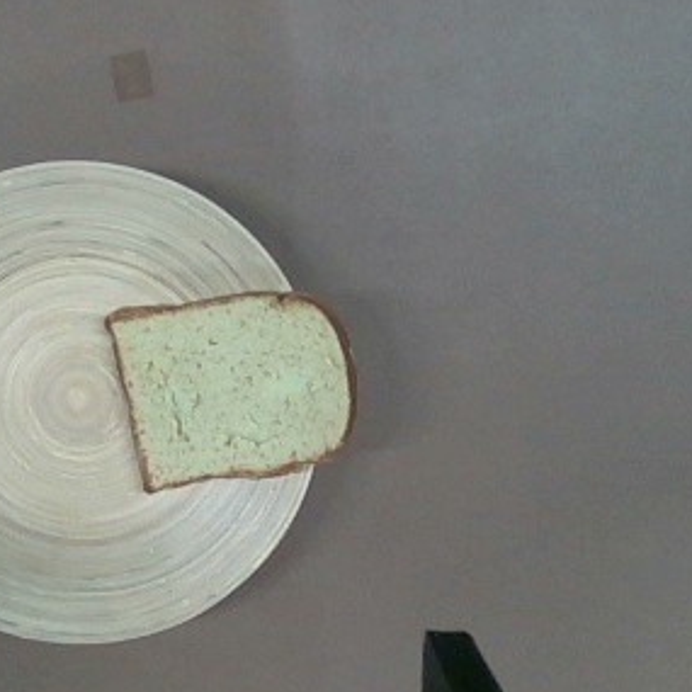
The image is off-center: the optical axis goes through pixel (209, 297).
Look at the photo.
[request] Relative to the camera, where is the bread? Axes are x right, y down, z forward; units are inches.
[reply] [0.6, 2.0, 22.1]
